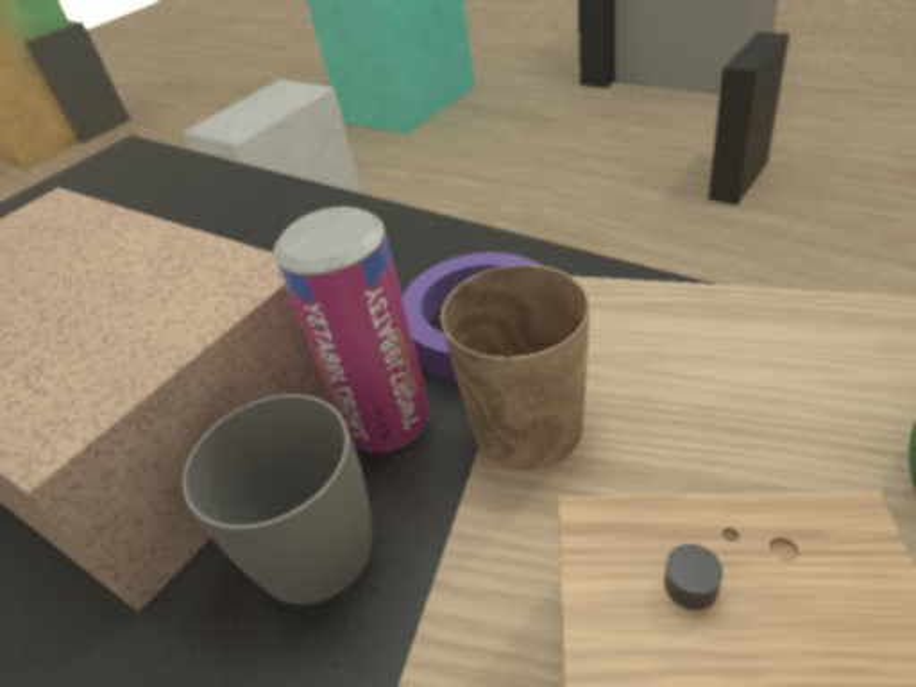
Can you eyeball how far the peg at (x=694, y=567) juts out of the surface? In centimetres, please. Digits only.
1.2
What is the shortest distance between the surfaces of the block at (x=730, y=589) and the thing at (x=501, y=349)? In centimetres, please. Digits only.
5.9
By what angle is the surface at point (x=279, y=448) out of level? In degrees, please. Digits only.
86
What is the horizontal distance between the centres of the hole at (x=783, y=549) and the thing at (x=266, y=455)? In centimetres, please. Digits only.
20.9
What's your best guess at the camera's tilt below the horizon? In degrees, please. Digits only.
41
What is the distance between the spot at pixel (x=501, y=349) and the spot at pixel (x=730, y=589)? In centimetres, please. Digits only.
18.7
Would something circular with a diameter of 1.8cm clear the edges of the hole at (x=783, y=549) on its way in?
No
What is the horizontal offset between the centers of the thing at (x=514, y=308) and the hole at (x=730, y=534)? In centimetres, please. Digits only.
13.7
